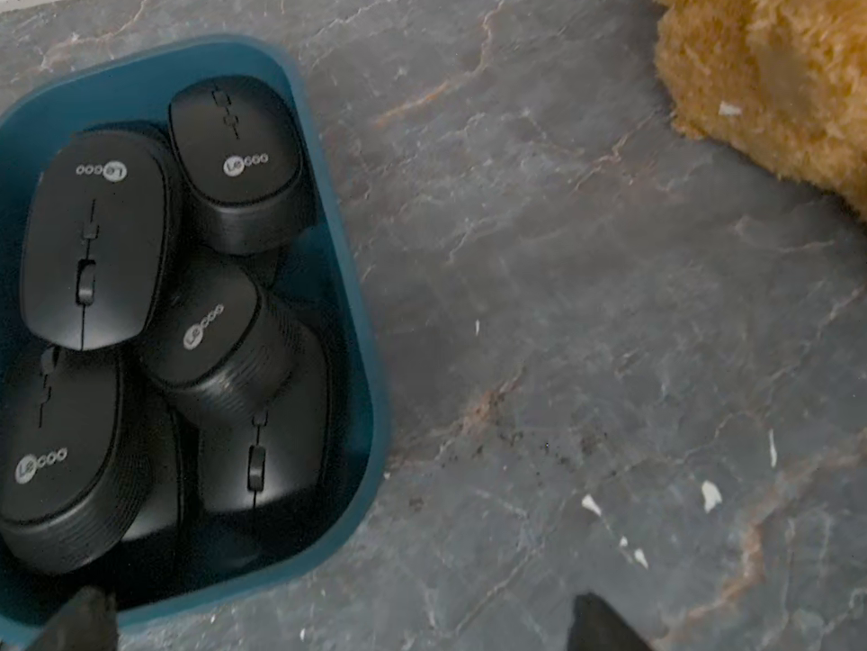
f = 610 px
What's the span of the black mouse located at (104, 204) along its longest direction (cm)?
9.3

How much jaw opening does the black mouse located at (104, 204) require (cm)?
6.0

Checking: how far is the teal bin located at (129, 88) from the black mouse located at (104, 204) (cm)?
9.2

